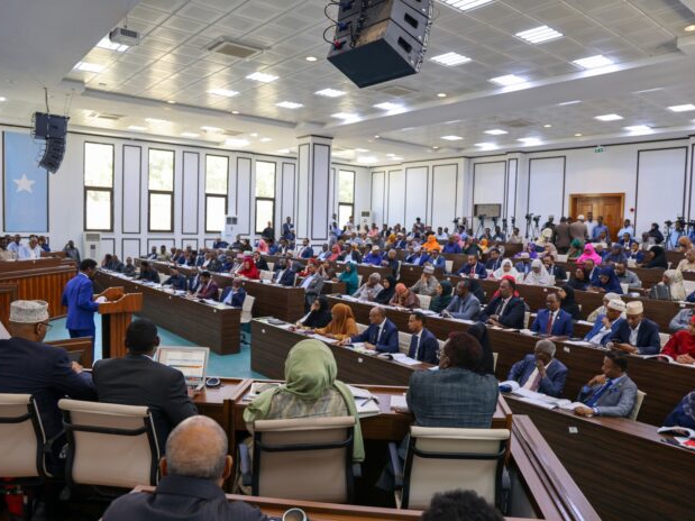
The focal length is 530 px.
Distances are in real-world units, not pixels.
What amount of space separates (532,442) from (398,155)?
18867 mm

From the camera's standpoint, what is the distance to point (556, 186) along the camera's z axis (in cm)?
1777

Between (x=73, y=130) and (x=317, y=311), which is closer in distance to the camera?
(x=317, y=311)

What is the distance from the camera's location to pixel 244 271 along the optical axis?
11221 mm

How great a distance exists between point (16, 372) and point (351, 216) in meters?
21.5

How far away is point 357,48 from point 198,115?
33.3 feet

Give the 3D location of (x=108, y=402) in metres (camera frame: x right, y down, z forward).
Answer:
(-1.15, 0.68, 2.59)

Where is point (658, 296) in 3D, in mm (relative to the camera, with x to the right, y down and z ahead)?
(4395, 516, 7371)

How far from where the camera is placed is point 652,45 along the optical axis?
25.4 ft

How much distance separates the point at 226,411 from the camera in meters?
2.91

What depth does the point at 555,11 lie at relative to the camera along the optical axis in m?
6.81

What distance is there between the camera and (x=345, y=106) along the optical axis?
1257cm

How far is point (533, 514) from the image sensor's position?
206 centimetres

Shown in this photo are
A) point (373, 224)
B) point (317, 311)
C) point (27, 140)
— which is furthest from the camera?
point (373, 224)

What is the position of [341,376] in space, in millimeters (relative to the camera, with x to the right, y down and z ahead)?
(-60, 1280, 5852)

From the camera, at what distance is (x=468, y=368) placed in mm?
2763

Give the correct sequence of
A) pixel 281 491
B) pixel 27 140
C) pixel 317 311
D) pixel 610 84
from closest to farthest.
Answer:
pixel 281 491 → pixel 317 311 → pixel 610 84 → pixel 27 140

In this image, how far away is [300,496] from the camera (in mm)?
2408

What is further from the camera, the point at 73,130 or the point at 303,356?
the point at 73,130

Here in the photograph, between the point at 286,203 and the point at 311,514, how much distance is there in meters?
20.3

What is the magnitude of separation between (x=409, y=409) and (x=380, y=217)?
2158cm

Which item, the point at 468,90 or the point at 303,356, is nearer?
the point at 303,356

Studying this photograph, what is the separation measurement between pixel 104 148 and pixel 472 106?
12.0m
